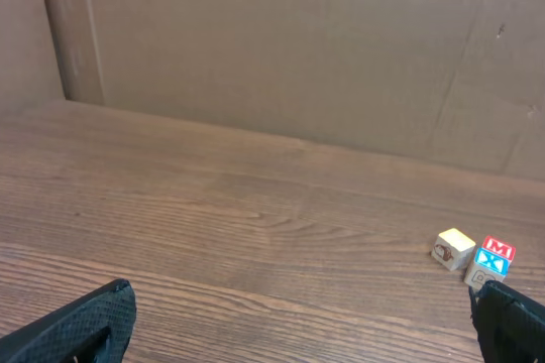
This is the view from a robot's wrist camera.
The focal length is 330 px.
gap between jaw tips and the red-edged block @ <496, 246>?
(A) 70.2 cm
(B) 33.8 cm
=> B
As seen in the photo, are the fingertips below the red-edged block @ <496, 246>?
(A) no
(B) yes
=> B
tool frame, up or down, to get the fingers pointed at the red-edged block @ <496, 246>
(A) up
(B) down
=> B
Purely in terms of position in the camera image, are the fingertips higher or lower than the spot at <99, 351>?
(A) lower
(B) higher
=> B
